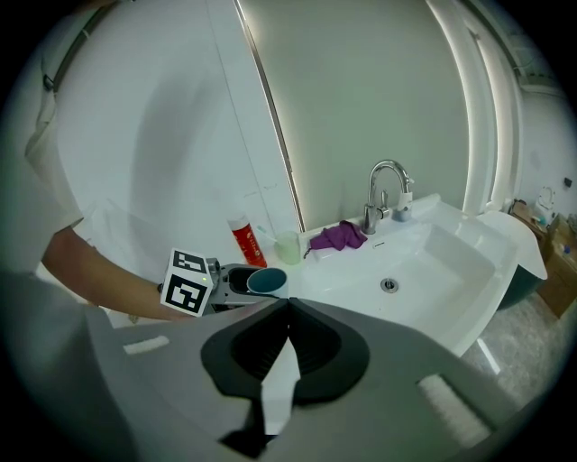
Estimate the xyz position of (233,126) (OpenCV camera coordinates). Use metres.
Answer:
(-0.162, -0.305, 0.327)

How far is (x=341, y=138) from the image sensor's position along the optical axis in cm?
48.0

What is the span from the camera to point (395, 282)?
1.295ft

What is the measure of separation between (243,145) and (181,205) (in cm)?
31.0

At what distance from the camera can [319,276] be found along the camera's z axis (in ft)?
1.406

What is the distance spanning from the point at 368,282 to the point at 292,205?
386 mm

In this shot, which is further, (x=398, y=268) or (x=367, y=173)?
(x=367, y=173)

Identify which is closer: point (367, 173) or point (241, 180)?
point (241, 180)

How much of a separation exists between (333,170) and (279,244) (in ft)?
1.271

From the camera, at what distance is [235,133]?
13.24 inches

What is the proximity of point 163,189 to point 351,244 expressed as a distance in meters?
0.687

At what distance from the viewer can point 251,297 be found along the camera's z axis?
0.199m

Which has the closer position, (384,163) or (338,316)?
(338,316)

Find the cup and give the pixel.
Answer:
(267, 281)

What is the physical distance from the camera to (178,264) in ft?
0.508

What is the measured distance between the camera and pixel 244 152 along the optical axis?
1.197 feet

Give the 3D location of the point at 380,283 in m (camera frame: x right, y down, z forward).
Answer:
(0.326, 0.189, 0.415)

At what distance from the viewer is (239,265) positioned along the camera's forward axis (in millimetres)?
281
